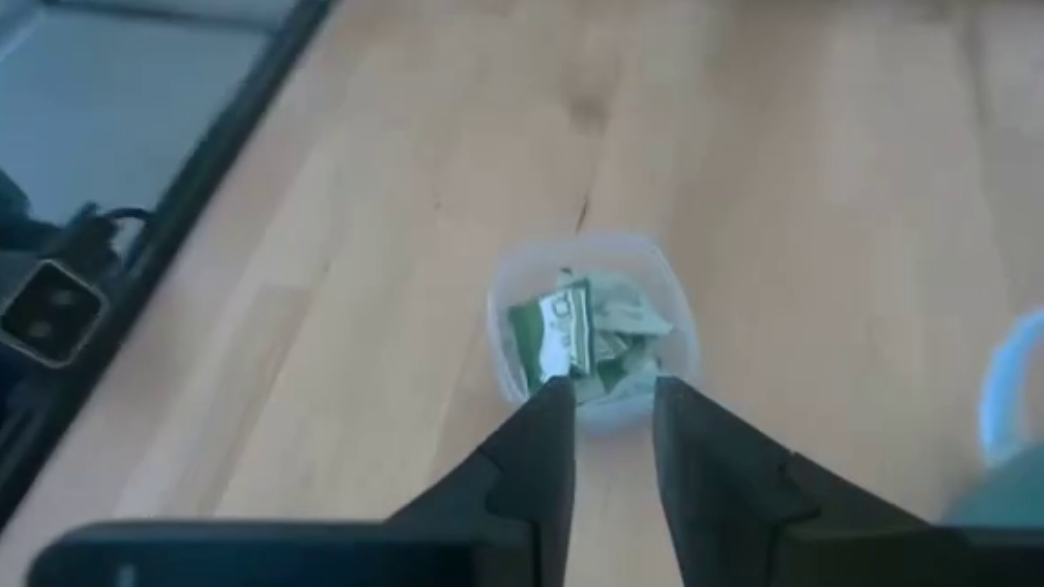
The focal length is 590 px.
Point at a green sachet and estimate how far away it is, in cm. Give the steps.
Location: (550, 321)
Edge pixels: (517, 346), (592, 325)
Span in the image = sqrt((592 - 517)^2 + (346 - 325)^2) = 78 px
Physical span ≈ 3.4 cm
Depth = focal length * physical span / span in the image = 590 * 3.4 / 78 = 25.7 cm
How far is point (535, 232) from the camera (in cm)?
34.3
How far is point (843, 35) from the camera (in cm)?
42.8
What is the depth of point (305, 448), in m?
0.281
